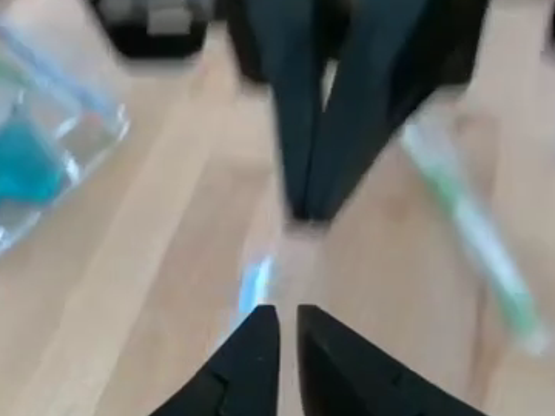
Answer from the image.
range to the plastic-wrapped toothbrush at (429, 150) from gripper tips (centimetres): 26.1
